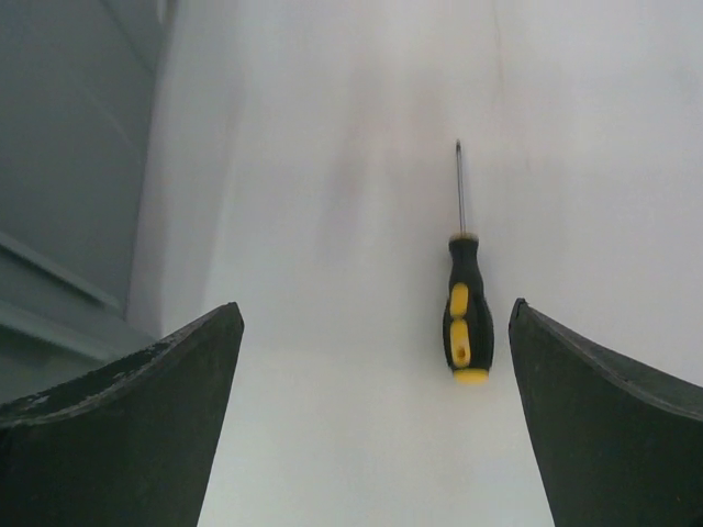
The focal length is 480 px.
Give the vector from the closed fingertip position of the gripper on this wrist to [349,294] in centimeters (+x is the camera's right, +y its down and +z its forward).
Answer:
(-0.8, 0.1, 12.8)

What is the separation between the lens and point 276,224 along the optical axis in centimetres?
30.2

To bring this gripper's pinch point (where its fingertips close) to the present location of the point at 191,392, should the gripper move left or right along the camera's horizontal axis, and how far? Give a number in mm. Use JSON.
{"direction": "left", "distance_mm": 44}

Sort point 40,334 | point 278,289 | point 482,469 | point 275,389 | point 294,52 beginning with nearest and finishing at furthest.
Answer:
point 40,334 < point 482,469 < point 275,389 < point 278,289 < point 294,52

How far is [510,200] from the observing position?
0.292 meters

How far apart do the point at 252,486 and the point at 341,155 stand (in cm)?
20.6

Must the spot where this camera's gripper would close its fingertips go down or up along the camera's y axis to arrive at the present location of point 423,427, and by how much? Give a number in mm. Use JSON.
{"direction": "down", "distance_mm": 68}

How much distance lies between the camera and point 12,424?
0.063m

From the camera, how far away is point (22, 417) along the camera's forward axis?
2.75 inches

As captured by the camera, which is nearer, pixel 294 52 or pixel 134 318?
pixel 134 318

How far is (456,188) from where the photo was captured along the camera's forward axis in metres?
0.300

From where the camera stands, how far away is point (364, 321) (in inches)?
10.64

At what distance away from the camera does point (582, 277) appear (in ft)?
0.877

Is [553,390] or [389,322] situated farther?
[389,322]

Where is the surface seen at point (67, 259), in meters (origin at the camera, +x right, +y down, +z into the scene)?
(-0.129, -0.002, 0.222)

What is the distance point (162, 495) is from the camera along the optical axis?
0.319 ft

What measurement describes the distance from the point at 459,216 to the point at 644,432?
0.227m

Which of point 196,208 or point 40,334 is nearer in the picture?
point 40,334

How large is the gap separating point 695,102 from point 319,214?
26.9cm

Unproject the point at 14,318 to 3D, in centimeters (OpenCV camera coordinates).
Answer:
(-11.9, 2.0, 17.3)

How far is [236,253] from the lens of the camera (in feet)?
0.972

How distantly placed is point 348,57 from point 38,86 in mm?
210

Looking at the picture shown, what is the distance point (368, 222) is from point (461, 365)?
0.108m

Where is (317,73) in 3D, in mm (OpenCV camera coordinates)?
(-24, -141, 351)

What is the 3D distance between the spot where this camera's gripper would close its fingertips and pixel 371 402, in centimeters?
11.7

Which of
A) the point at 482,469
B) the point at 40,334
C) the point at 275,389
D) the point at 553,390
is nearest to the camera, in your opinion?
the point at 553,390

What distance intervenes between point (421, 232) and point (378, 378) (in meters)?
0.092
